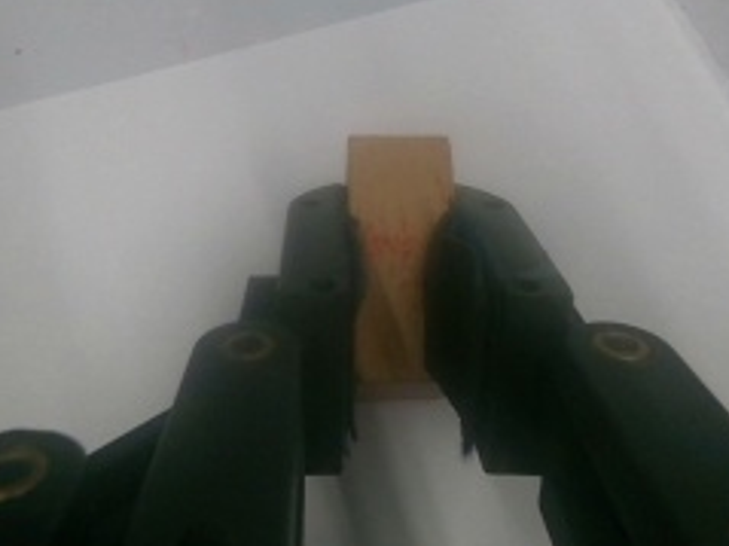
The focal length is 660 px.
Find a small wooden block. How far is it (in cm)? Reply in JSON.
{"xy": [398, 166], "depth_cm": 9.8}
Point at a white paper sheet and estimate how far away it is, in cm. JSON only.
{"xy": [102, 196], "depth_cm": 11.6}
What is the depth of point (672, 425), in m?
0.061
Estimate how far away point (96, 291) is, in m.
0.110
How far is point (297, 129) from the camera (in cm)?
12.2
